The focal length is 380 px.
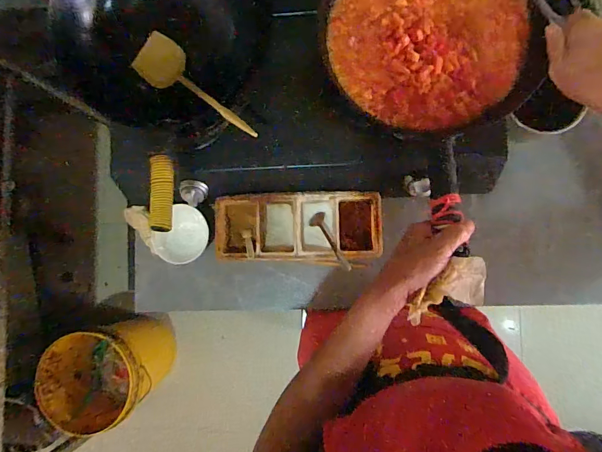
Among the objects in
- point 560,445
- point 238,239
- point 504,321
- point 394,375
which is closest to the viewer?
point 560,445

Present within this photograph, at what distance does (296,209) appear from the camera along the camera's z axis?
2.353 feet

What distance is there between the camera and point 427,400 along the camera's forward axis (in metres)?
0.421

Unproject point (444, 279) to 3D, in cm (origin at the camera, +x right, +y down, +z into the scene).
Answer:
(17.5, 6.6, 46.8)

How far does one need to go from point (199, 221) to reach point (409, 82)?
458 millimetres

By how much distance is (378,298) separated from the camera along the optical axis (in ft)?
1.452

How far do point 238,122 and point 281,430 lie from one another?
16.93 inches

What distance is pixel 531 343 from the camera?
780 mm

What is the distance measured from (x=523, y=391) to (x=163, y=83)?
2.294 ft

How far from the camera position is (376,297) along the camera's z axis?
0.442m

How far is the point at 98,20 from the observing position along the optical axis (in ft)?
1.990

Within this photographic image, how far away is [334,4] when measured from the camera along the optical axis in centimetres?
58.8

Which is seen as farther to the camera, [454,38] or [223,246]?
[223,246]

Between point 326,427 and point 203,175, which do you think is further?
point 203,175

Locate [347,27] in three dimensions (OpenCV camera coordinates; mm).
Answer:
(69, -300, 580)

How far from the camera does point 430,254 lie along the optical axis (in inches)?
17.56

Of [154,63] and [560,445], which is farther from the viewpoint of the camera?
[154,63]

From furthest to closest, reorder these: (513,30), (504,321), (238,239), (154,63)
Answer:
(504,321) → (238,239) → (154,63) → (513,30)

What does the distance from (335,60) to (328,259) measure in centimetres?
33.2

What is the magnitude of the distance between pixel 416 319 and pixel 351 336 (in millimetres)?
98

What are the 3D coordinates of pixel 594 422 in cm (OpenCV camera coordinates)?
(51.9, 34.8, 68.0)

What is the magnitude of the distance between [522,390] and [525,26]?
1.645 feet

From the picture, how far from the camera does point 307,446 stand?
1.321 feet
